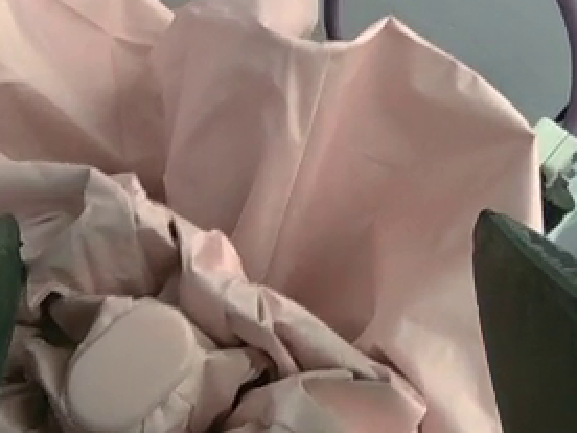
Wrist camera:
Operator: Which would the camera see as farther away: the spot at pixel (375, 396) or the spot at pixel (350, 19)?
a: the spot at pixel (375, 396) b: the spot at pixel (350, 19)
Robot: b
Operator: distance camera the spot at pixel (511, 406)
a: 2.9 centimetres b: 6.2 centimetres c: 13.2 centimetres d: 1.3 centimetres
Robot: c
Operator: From the camera's point of view, how much farther is the spot at pixel (557, 187) than the spot at pixel (471, 362)?
a: 62.0 centimetres b: 14.8 centimetres c: 7.3 centimetres d: 30.3 centimetres
Robot: b
Operator: From this vantage point, how far off is the spot at pixel (498, 342)?
a: 4.4 centimetres b: 13.7 centimetres c: 2.5 centimetres d: 7.8 centimetres
Robot: b
Operator: Estimate how far from the lens the spot at pixel (212, 318) is.
a: 9.5 centimetres b: 18.5 centimetres
Robot: b
Operator: Not the pixel distance, the real one: how far is the spot at pixel (350, 19) from the spot at pixel (498, 342)?
a: 67.8 centimetres b: 36.1 centimetres c: 19.2 centimetres
Robot: a
Operator: how far between the spot at pixel (557, 187) and the spot at pixel (511, 406)
a: 34.9 centimetres b: 22.8 centimetres
Robot: b
